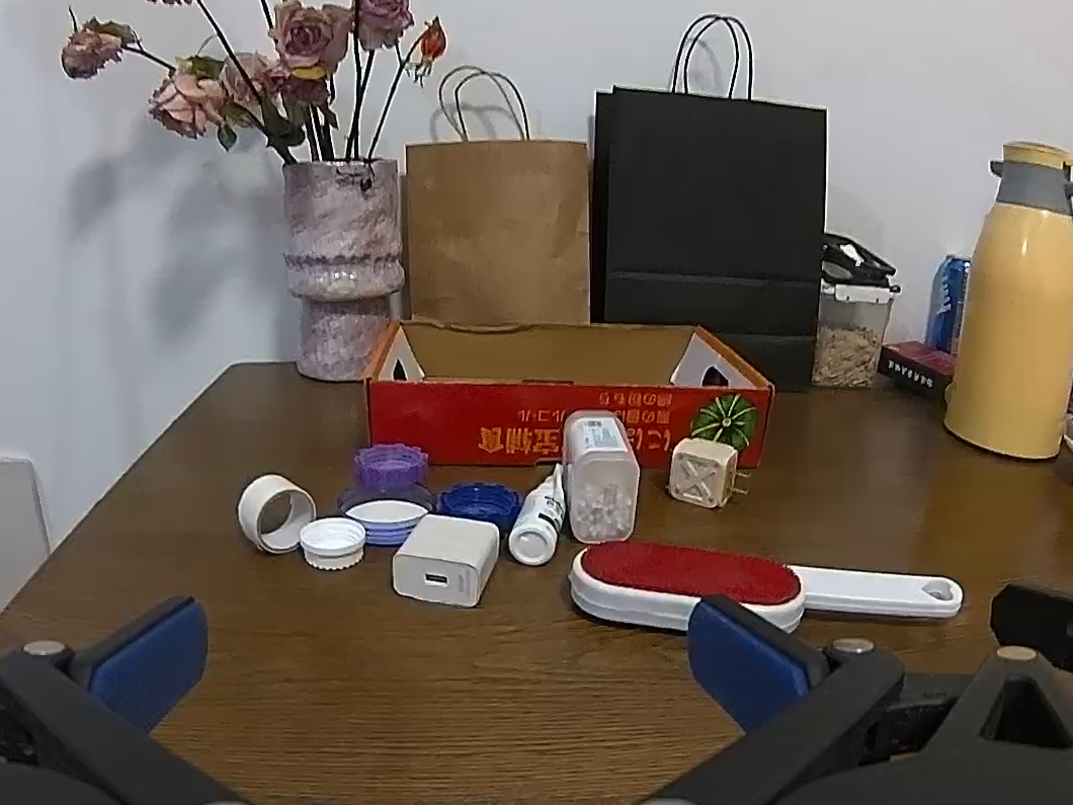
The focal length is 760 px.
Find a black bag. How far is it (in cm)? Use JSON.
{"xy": [709, 189], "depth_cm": 75.2}
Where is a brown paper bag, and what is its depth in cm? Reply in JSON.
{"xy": [495, 217], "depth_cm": 81.1}
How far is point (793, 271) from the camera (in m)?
0.767
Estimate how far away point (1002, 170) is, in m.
0.593
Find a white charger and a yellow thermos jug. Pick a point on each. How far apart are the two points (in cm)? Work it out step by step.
White charger: at (444, 560), depth ≈ 40.9 cm
Yellow thermos jug: at (1029, 295), depth ≈ 55.9 cm
Offset in the image plane ≈ 59.1 cm
Depth offset = 55.9 - 40.9 = 15.0 cm
Straight-line distance = √(offset in the image plane² + depth offset²) = √(59.1² + 15.0²) = 61.0 cm
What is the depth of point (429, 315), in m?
0.859
